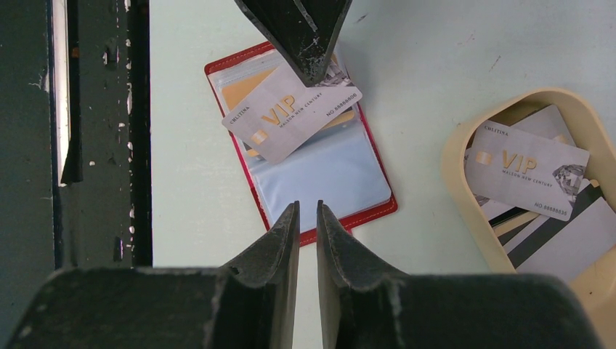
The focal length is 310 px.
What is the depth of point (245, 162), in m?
0.248
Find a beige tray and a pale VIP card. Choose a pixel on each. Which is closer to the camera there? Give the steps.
Beige tray: pixel (593, 286), depth ≈ 25.2 cm
Pale VIP card: pixel (524, 169), depth ≈ 22.5 cm
Compare the depths: 22.5 < 25.2
Closer to the camera: pale VIP card
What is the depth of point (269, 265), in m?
0.079
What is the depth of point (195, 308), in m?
0.031
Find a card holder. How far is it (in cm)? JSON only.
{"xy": [332, 171], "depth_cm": 24.7}
